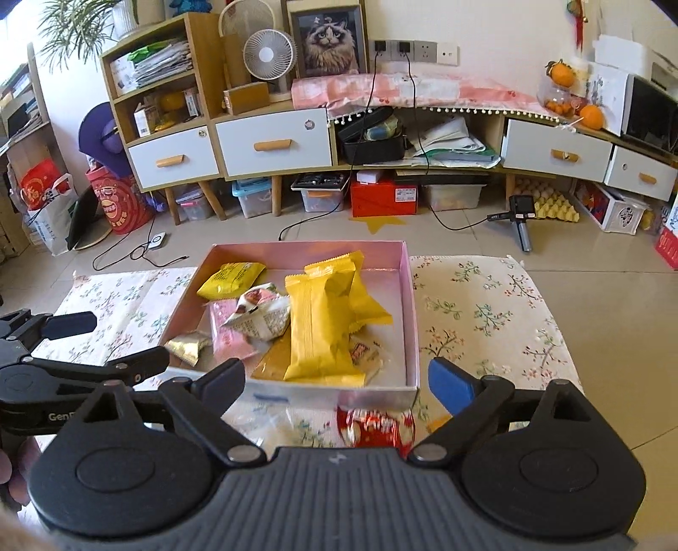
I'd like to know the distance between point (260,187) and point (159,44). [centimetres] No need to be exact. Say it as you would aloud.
sixty-six centimetres
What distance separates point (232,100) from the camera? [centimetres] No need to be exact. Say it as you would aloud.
eighty-two centimetres
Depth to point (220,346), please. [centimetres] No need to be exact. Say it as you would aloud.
thirty centimetres
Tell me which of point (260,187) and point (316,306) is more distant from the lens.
point (260,187)
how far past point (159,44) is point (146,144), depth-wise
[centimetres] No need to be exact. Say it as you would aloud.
twenty-five centimetres
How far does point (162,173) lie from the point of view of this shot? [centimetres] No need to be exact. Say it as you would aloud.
ninety-nine centimetres
